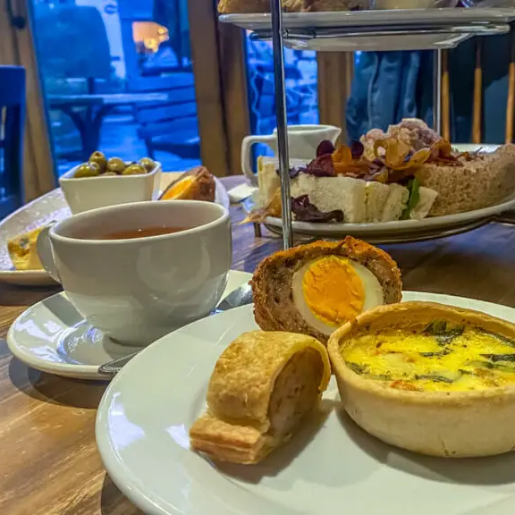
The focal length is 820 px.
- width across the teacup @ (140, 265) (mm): 104
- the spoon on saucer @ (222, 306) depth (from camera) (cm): 52
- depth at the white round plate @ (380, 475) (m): 0.34
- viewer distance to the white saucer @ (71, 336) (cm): 49
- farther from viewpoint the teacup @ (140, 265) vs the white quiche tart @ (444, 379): teacup
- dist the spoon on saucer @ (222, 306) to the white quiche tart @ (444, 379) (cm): 19
